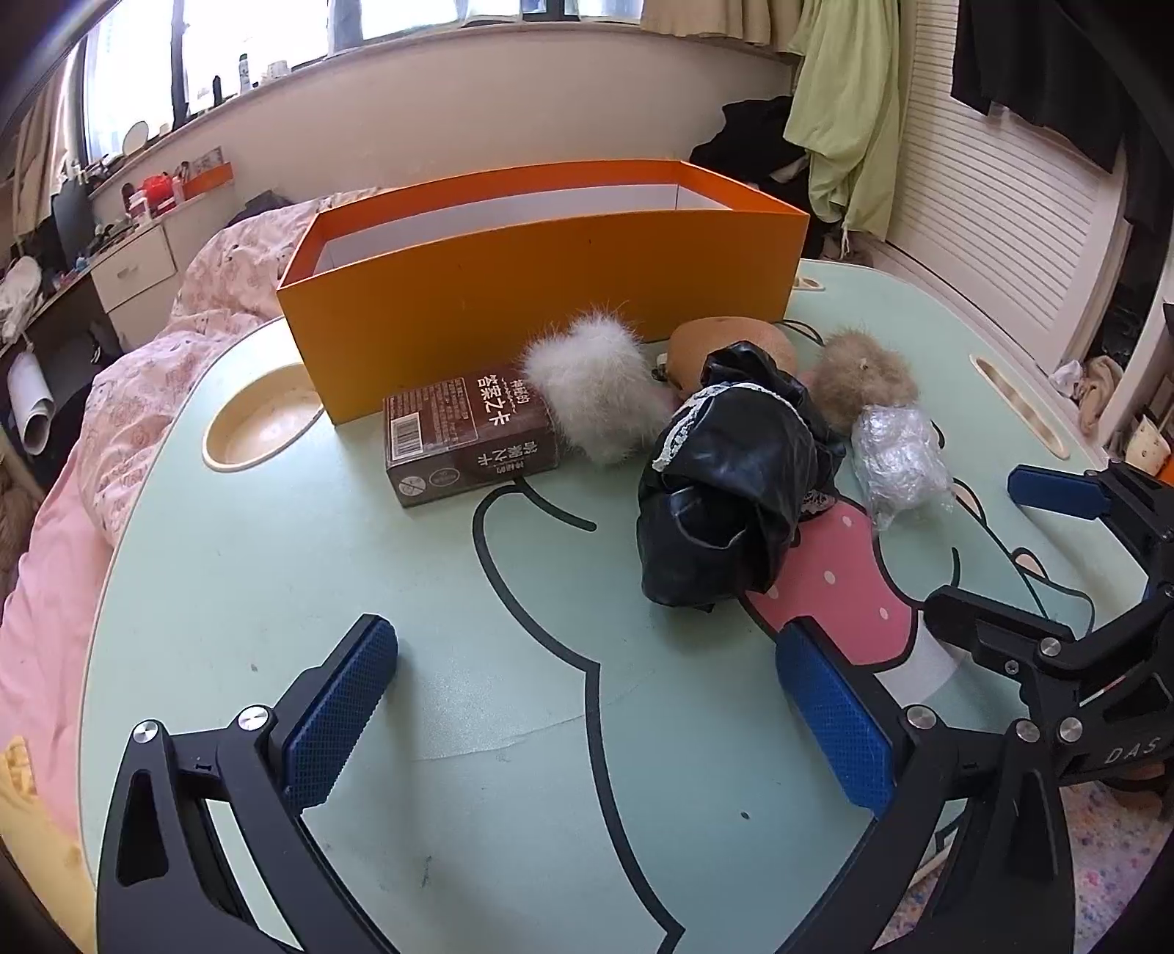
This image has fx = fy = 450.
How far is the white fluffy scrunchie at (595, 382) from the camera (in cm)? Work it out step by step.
Real span ~ 4.4 cm
Edges: (563, 331), (642, 450)
Apparent span = sqrt((642 - 563)**2 + (450 - 331)**2) = 143 px
Depth = focal length * real span / apparent span = 450 * 4.4 / 143 = 13.8 cm
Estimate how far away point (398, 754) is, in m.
0.092
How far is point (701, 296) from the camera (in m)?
0.192
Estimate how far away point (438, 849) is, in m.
0.077
